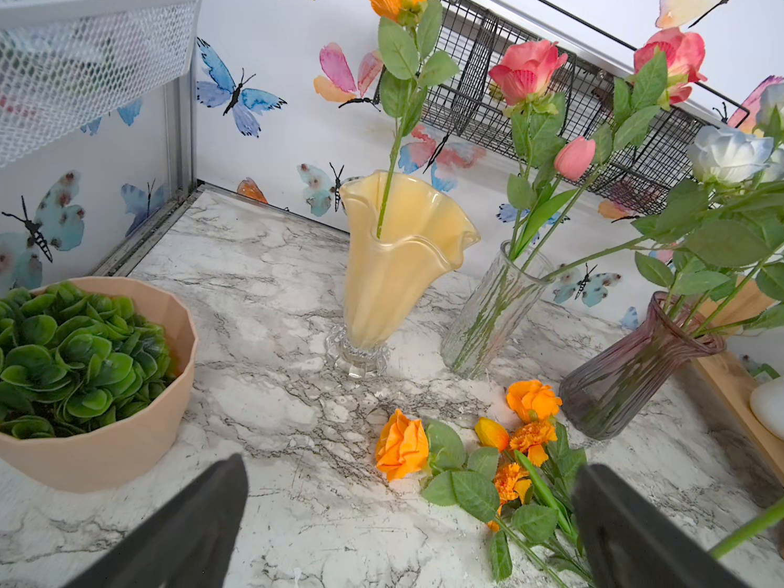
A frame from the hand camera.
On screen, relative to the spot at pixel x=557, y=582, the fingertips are higher.
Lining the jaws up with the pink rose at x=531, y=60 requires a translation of 13 centimetres right and 11 centimetres up.
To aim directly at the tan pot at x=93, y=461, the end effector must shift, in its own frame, down.
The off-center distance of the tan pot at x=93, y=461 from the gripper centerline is 22 centimetres left.
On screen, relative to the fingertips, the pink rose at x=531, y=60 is higher.
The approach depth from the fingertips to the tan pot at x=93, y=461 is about 10 centimetres.
